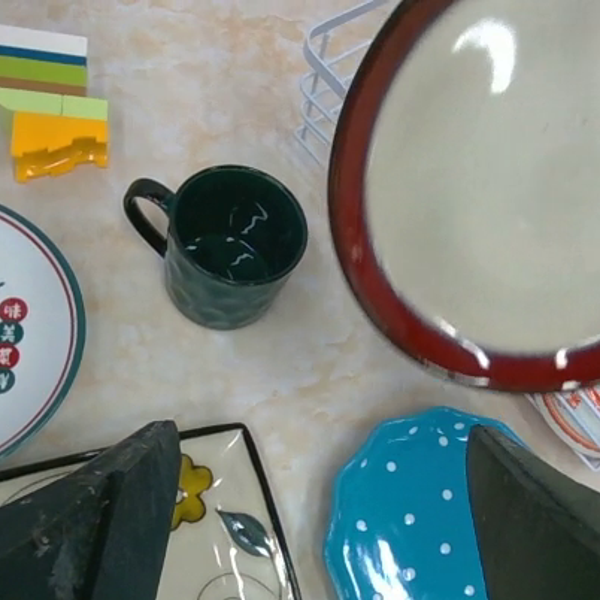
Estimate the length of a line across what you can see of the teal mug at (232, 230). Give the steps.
True span ≈ 9.7 cm
Opposite edges: (164, 267), (295, 198)
Span in the image = √((295 − 164)² + (267 − 198)²) = 148 px
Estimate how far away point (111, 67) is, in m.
0.526
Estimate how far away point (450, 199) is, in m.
0.271
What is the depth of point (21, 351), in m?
0.420
